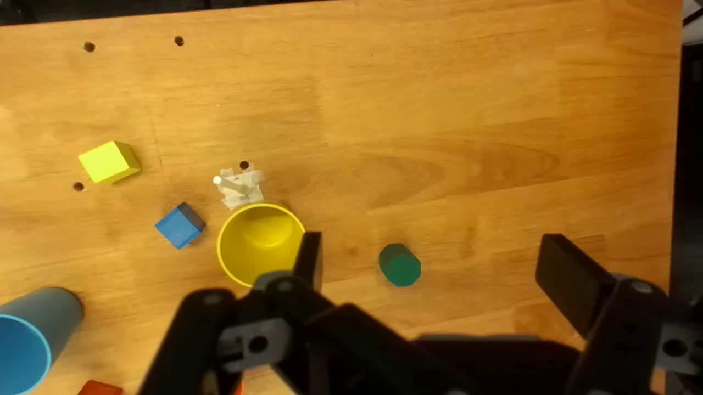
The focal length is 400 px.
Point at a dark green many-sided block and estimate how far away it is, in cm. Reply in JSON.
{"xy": [400, 269], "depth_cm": 42.6}
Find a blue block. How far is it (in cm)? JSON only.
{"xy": [180, 226], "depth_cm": 39.1}
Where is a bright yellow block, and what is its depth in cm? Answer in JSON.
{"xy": [107, 162], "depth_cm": 37.0}
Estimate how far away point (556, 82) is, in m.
0.454
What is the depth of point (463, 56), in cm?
43.2
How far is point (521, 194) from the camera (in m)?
0.474
